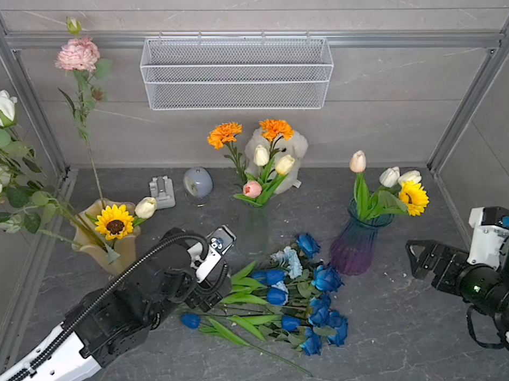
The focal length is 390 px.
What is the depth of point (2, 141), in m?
0.693
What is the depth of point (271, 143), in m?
0.863
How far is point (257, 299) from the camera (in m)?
0.863
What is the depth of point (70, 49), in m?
0.752
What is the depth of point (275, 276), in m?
0.847
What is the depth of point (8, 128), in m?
0.724
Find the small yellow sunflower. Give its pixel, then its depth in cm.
(115, 223), 77.8 cm
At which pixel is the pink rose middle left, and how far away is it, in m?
(77, 54), 0.748 m
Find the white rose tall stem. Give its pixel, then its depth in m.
(0, 106), 0.701 m
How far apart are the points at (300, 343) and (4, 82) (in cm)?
94.6
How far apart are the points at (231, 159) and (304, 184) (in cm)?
40.5
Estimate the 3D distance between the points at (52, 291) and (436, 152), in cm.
117.8
